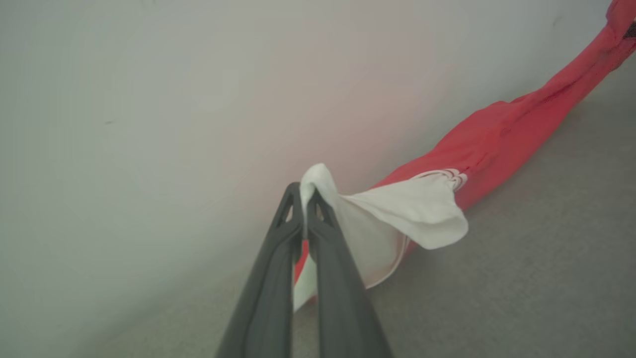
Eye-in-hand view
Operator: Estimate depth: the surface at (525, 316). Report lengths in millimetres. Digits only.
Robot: 144
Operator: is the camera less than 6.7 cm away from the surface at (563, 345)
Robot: no
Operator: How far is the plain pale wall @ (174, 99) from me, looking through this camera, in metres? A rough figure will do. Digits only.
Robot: 0.29
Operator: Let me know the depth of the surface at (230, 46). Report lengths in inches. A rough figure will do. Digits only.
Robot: 11
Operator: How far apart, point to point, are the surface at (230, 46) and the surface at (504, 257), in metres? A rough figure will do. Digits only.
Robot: 0.34
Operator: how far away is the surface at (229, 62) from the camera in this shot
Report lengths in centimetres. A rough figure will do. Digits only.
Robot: 29
